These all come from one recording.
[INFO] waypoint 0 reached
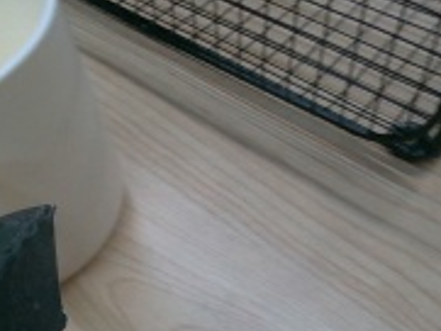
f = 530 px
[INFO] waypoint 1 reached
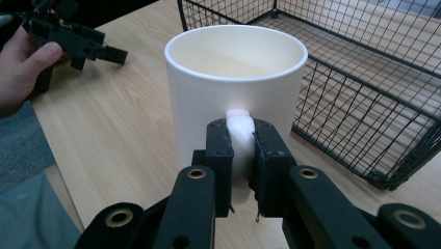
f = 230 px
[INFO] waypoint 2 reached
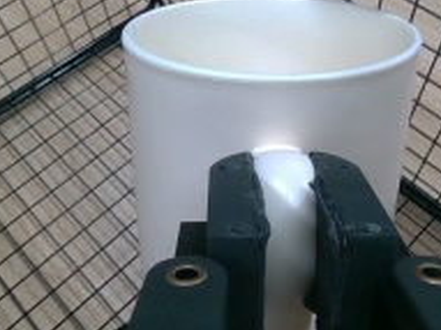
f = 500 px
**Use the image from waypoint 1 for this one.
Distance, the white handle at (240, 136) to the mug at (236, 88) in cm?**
around 2.0cm

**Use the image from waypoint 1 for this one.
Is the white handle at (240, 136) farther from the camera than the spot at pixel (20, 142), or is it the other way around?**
the spot at pixel (20, 142)

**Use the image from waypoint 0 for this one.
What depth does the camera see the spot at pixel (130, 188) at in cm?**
around 21.6cm

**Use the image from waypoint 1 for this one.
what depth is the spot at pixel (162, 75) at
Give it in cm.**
around 36.0cm

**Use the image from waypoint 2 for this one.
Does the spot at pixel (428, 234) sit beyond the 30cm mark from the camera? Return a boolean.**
false

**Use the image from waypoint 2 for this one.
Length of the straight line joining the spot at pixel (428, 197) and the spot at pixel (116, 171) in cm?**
around 14.1cm

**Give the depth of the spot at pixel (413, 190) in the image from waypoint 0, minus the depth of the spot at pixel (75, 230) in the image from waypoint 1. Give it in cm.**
-12.1cm

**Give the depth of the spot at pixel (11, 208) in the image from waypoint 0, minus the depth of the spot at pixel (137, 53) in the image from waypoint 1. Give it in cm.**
-25.6cm

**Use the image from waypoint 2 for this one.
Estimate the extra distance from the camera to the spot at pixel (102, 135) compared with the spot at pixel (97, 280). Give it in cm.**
around 4.3cm

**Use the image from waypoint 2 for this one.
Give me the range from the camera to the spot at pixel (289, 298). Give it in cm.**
around 8.9cm

